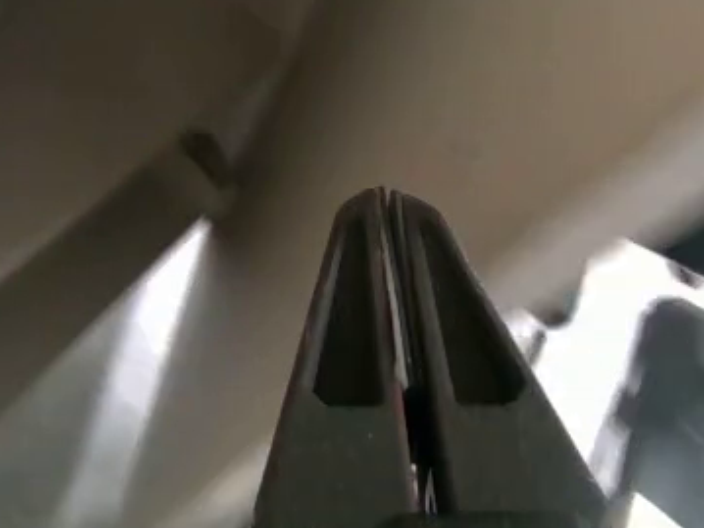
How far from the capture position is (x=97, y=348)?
756mm

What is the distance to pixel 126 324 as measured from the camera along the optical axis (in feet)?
2.58

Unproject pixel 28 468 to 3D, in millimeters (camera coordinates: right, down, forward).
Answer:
(-338, 213, 667)

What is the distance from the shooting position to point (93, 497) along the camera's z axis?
69.1 cm

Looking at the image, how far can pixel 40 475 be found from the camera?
0.67 meters

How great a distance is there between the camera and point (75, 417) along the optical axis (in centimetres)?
71.3

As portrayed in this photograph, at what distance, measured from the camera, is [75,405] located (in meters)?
0.72

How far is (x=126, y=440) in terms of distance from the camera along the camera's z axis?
736 millimetres

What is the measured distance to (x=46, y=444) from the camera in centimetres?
68.5

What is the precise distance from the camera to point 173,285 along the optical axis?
0.84 metres
